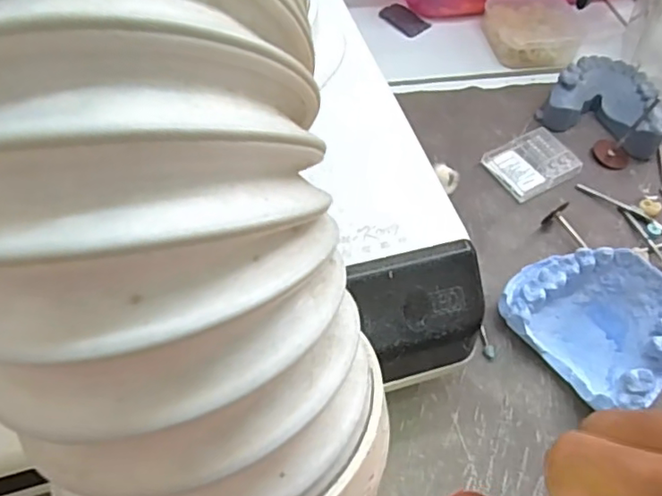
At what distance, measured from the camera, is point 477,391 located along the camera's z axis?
24.0 cm

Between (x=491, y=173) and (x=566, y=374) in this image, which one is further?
(x=491, y=173)

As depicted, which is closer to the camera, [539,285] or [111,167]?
[111,167]

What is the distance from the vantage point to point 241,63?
7.6cm

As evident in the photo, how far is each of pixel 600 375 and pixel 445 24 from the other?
0.261 m

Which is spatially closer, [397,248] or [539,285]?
[397,248]

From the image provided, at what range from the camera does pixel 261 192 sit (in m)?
0.080

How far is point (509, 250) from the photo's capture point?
0.283 m

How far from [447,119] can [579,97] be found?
77 millimetres

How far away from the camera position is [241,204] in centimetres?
7.7

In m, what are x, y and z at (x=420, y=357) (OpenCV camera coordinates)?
(0.031, 0.038, 0.204)

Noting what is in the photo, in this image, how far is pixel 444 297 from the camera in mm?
197

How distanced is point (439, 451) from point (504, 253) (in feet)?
0.339

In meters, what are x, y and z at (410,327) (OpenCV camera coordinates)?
(0.027, 0.026, 0.196)

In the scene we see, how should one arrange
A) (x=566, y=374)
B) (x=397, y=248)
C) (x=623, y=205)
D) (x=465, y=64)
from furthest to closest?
(x=465, y=64)
(x=623, y=205)
(x=566, y=374)
(x=397, y=248)

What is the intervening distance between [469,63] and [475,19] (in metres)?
0.043

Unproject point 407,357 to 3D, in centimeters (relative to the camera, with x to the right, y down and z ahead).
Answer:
(2.6, 3.7, 20.1)

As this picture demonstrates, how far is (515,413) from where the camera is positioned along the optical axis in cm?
23.5

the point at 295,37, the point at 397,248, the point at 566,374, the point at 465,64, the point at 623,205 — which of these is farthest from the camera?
the point at 465,64

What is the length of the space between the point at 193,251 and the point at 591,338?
21.8 cm

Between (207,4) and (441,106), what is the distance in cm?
27.9

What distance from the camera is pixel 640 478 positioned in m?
0.138

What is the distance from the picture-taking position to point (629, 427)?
159 mm
